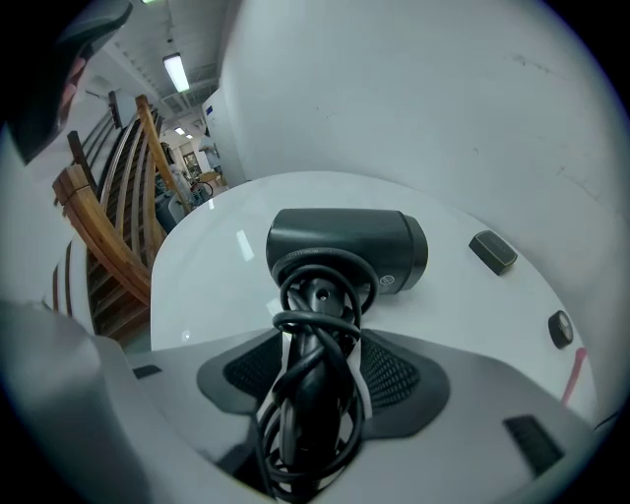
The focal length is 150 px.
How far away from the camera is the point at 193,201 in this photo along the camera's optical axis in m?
2.795

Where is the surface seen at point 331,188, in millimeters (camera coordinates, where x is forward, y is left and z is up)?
(361, -37, 166)

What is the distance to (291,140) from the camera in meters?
0.653

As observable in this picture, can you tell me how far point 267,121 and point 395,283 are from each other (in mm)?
1156

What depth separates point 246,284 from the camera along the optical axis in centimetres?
17.4

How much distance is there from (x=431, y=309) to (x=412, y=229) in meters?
0.082

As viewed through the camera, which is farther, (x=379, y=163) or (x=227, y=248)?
(x=379, y=163)

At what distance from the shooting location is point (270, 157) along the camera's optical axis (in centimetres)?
100.1

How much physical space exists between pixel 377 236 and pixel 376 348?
0.078 meters

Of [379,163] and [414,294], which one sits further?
[379,163]

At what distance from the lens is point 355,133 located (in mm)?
353

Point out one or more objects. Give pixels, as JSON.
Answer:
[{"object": "handle", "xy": [312, 395]}]

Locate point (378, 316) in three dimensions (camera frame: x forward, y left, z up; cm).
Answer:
(12.8, -5.8, -5.9)

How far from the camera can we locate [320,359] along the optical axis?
82mm

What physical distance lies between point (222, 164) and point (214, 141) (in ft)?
1.646

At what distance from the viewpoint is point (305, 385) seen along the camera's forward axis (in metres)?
0.076

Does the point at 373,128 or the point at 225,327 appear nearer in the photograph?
the point at 225,327

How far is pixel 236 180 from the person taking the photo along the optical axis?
2.509m
